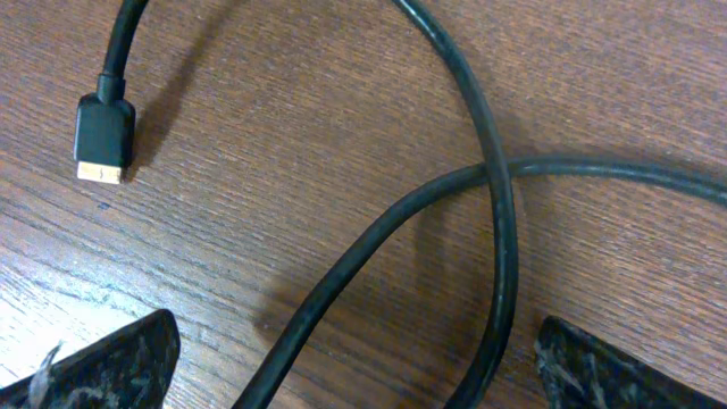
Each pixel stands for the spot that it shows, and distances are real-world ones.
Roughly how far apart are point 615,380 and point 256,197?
0.102 m

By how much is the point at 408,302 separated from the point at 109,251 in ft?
0.333

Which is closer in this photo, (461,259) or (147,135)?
(461,259)

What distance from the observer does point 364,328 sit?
108 millimetres

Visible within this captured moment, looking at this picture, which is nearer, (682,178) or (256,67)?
(682,178)

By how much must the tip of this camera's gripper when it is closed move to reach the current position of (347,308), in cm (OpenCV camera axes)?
(-0.4, -0.4, 1.5)

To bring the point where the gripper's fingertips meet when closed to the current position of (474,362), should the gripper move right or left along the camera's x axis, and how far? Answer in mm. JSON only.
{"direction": "right", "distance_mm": 31}

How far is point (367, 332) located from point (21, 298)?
0.397 ft

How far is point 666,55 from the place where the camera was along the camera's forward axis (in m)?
0.108

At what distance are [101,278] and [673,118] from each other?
18.4 cm

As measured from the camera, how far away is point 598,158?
0.342 feet

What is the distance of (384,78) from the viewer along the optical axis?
0.392ft

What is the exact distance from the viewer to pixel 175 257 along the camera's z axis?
0.120 m

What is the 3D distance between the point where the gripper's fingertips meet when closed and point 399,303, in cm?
1.8

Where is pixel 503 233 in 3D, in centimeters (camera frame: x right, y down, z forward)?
(4.0, 0.8, 10.2)

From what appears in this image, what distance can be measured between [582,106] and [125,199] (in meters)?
0.151

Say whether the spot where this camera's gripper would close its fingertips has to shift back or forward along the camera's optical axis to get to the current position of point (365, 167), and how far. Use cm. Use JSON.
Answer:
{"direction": "forward", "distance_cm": 2.1}

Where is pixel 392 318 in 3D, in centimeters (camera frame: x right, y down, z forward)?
(0.9, 3.4, 10.7)

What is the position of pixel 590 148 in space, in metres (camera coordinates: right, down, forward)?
(0.067, -0.016, 0.106)

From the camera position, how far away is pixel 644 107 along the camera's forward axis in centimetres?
10.6

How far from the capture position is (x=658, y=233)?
0.100 meters

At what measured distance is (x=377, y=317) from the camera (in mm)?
108

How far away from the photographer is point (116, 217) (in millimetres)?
126

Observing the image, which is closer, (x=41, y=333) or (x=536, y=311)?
(x=536, y=311)

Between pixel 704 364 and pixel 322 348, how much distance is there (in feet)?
0.330
